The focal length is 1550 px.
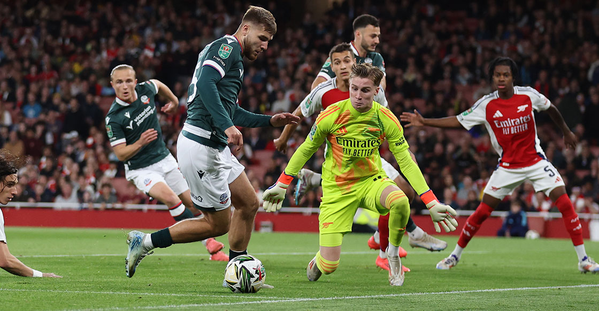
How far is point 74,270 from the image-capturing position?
15203 mm

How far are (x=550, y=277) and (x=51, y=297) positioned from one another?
7.00 m

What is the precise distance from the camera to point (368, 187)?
14.0 m

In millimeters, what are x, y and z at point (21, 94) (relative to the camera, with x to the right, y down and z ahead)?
(-8296, -1820, 46219)

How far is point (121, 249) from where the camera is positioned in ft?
74.0

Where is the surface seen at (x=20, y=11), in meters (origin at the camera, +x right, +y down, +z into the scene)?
(-9.31, -4.79, 51.56)

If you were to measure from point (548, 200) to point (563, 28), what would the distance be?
8.34 meters

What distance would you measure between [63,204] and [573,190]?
41.9 ft

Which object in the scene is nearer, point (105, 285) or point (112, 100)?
point (105, 285)

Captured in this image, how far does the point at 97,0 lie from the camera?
175ft

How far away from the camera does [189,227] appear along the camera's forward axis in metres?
13.1

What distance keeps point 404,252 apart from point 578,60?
2316cm

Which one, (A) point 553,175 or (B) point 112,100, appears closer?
(A) point 553,175

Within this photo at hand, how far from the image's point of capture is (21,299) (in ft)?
34.6

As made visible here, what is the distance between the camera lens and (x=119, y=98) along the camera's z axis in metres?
19.6

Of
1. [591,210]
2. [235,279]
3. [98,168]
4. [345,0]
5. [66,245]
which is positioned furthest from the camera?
[345,0]

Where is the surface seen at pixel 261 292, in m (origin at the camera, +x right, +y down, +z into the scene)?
(-0.29, 1.07, 12.09)

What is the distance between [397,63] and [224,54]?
3036cm

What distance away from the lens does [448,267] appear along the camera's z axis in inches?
696

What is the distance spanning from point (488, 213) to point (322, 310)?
8353mm

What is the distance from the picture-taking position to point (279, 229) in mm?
36937

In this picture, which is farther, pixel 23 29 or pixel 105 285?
pixel 23 29

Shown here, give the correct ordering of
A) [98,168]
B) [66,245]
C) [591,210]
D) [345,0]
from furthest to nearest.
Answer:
[345,0], [98,168], [591,210], [66,245]
